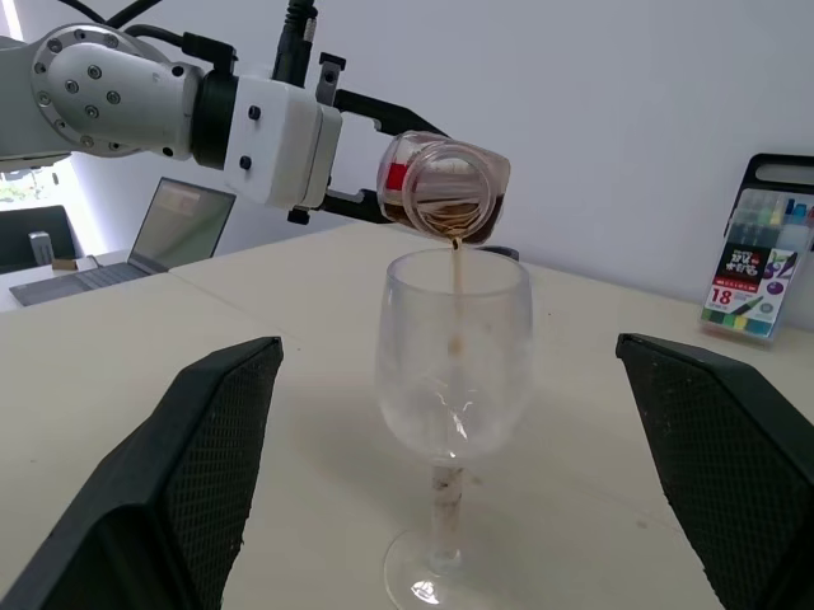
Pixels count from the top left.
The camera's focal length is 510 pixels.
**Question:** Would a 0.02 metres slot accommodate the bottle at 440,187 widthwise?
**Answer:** no

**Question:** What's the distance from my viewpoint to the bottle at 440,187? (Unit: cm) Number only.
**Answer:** 20.6

